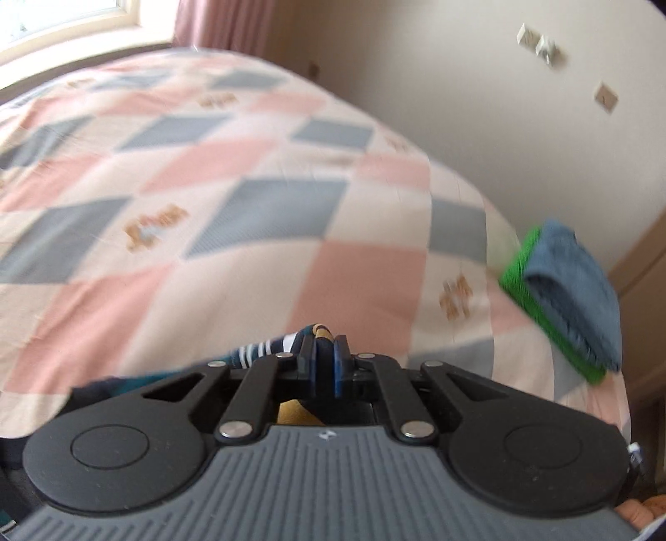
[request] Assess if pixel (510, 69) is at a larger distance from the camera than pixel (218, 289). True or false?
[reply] True.
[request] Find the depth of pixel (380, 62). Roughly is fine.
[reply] 134 centimeters.
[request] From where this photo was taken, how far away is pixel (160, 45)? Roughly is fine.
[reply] 107 centimeters.
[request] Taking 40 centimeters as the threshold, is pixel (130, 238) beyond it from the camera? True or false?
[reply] False.
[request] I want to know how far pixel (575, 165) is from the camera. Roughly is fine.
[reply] 96 centimeters.
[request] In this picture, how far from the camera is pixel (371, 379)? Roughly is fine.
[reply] 10 centimeters.
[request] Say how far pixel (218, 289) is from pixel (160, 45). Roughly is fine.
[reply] 155 centimeters.
